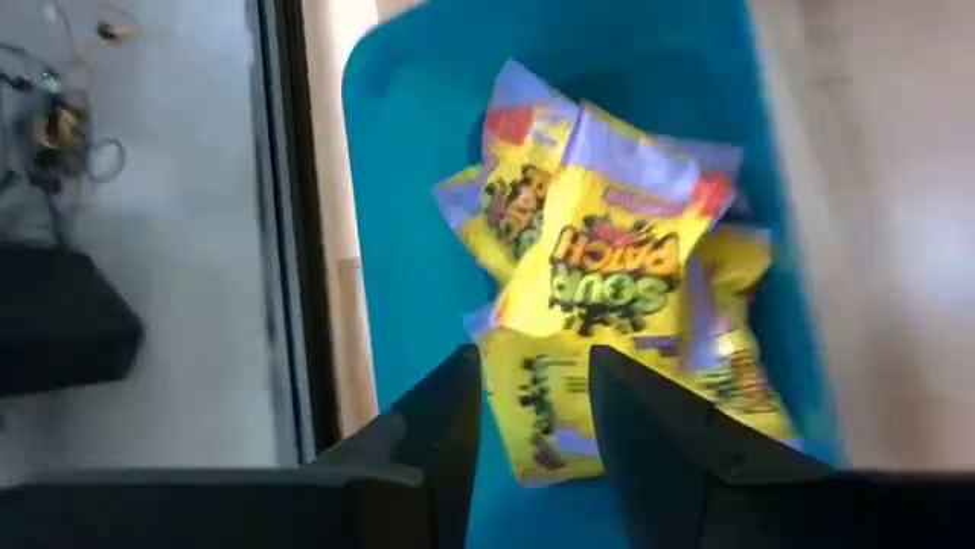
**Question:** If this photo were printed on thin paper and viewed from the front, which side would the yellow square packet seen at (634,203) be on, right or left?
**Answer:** right

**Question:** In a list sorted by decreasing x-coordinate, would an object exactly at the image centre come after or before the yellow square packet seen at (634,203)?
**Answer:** after

